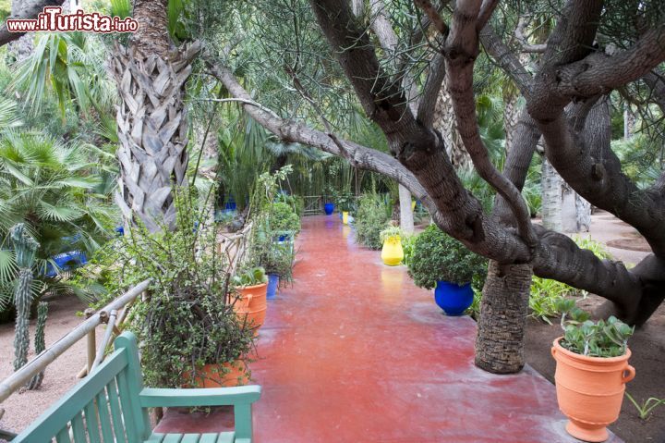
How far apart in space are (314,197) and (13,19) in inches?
678

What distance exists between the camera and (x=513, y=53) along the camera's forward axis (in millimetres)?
2953

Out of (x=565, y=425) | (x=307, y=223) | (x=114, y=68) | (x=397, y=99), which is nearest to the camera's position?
(x=397, y=99)

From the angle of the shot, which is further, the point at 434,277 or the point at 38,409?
the point at 434,277

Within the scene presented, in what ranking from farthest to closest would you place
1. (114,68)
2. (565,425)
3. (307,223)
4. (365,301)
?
(307,223) > (365,301) > (114,68) > (565,425)

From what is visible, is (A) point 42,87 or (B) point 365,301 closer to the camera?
(A) point 42,87

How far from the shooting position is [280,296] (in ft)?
21.0

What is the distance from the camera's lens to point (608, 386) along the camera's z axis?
8.96 feet

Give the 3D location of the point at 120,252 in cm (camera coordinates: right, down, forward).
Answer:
(-131, 19, 294)

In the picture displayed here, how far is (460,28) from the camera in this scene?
1.55 metres

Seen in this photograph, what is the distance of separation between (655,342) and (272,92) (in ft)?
14.4

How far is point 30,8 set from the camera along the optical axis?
237 cm

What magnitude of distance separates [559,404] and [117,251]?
291 centimetres

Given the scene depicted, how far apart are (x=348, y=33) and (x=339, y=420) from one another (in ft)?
7.78

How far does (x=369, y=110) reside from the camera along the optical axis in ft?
6.87

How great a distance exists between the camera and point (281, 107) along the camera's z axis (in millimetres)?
4242

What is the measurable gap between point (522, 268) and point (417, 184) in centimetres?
109

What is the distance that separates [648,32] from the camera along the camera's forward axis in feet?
5.38

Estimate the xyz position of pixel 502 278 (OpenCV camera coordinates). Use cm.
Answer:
(131, 44, 366)

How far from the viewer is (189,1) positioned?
13.6 ft

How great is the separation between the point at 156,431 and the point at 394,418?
59.6 inches

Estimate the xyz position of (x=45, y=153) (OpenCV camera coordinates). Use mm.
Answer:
(-3890, -915, 6457)

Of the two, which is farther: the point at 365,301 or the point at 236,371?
the point at 365,301
